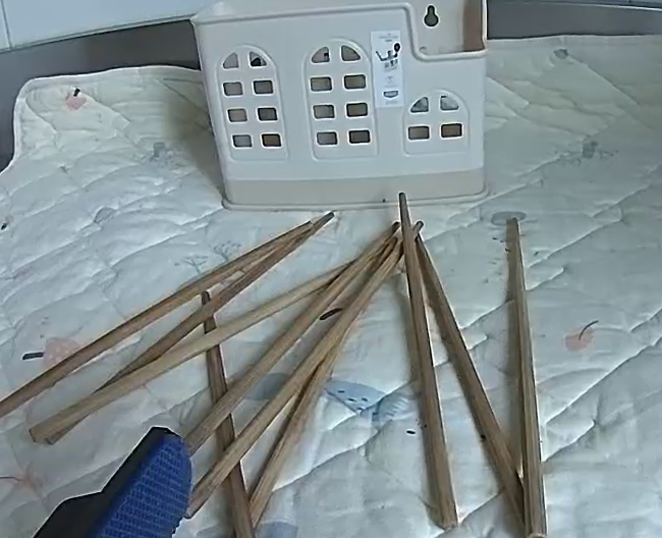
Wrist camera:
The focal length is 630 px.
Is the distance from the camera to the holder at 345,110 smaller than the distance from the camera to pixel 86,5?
Yep
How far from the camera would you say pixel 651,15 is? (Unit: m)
0.461 metres
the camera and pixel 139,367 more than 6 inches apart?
Yep
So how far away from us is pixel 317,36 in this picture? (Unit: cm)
37.4 centimetres
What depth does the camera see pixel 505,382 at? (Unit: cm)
28.3 centimetres
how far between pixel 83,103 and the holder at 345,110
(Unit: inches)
13.6 inches
